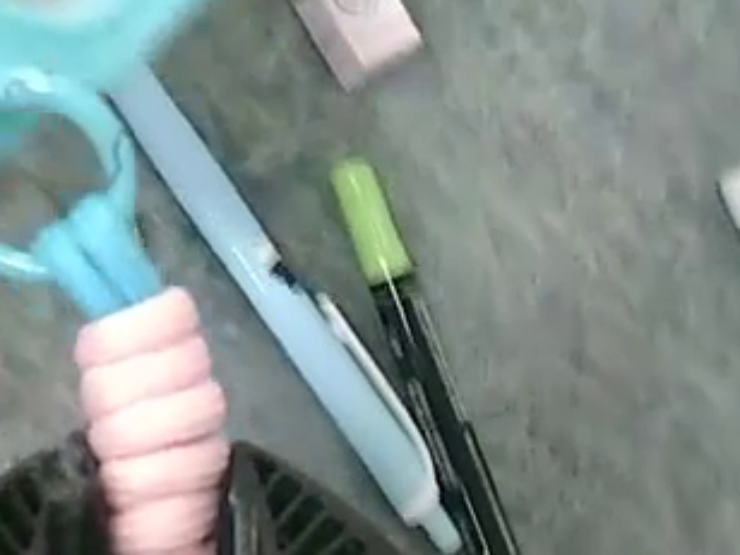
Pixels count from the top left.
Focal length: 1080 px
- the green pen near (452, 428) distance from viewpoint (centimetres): 23
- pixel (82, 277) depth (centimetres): 13
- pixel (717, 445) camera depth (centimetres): 26
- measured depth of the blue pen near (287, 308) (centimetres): 22
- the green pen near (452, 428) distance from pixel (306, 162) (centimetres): 7
